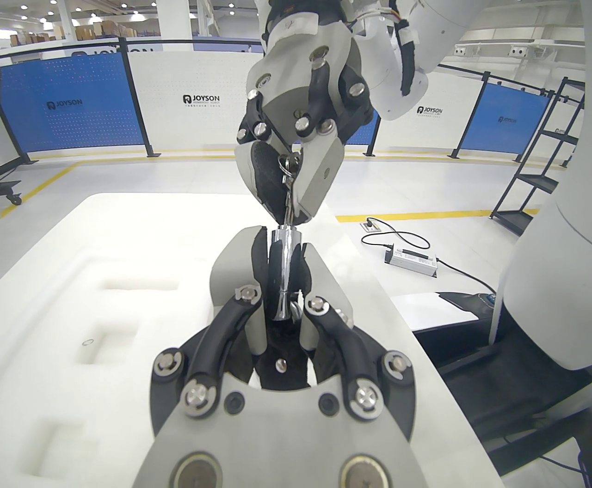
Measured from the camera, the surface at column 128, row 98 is 225.4 centimeters away.
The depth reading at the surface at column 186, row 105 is 239.4 centimeters.
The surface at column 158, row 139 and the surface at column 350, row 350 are 322.7 centimeters apart.
